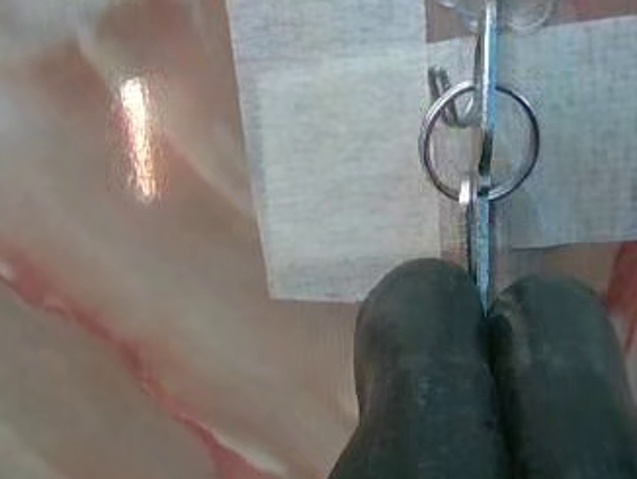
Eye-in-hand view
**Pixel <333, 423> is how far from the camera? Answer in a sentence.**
From the lens, pixel <333, 423> is about 0.15 m away.

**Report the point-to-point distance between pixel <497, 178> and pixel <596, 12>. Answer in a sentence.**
The Euclidean distance from pixel <497, 178> to pixel <596, 12> measures 0.03 m.

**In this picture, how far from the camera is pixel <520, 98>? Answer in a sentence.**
Relative to the camera, pixel <520, 98> sits at a depth of 0.11 m.

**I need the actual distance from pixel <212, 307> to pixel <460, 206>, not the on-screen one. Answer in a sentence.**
The Euclidean distance from pixel <212, 307> to pixel <460, 206> measures 0.05 m.

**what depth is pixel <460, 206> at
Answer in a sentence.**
Looking through the camera, pixel <460, 206> is about 0.12 m away.

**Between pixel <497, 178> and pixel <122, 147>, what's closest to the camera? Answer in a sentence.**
Of pixel <497, 178> and pixel <122, 147>, the one in front from the camera's view is pixel <497, 178>.

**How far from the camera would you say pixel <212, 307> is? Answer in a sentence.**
Relative to the camera, pixel <212, 307> sits at a depth of 0.15 m.

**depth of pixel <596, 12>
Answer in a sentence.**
The distance between the camera and pixel <596, 12> comes out to 0.11 m.

